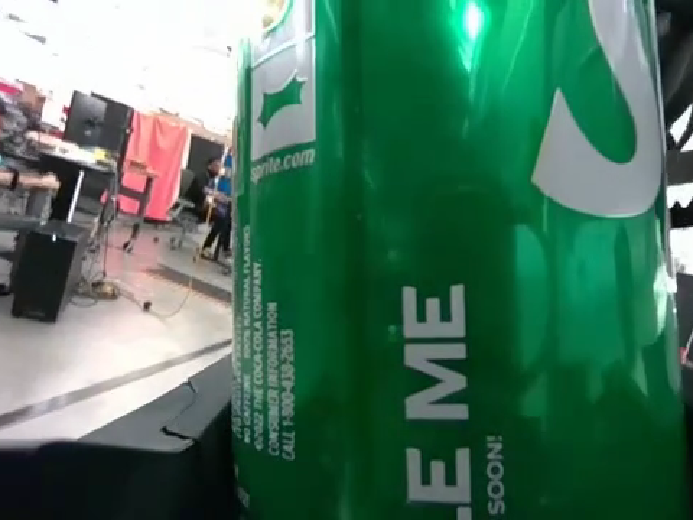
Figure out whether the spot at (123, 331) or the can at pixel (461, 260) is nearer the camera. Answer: the can at pixel (461, 260)
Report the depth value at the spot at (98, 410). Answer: 2330 mm
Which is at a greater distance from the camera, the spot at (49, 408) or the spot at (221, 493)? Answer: the spot at (49, 408)
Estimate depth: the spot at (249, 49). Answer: 69 mm
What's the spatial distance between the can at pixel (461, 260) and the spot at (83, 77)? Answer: 5776 mm
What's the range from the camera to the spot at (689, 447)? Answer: 61 mm
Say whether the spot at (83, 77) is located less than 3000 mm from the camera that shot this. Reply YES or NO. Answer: NO
